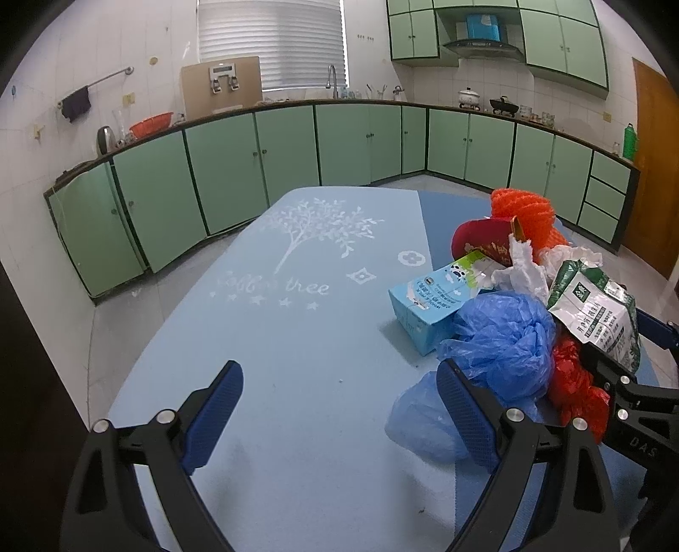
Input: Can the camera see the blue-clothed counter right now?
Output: yes
